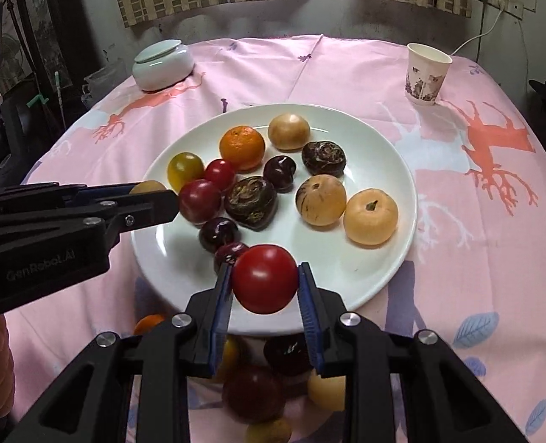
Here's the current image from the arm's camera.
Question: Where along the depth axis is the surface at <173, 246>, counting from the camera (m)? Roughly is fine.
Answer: 0.22 m

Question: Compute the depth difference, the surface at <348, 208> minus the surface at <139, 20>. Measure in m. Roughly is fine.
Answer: -0.67 m

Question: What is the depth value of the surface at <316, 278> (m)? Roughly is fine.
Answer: 0.19 m

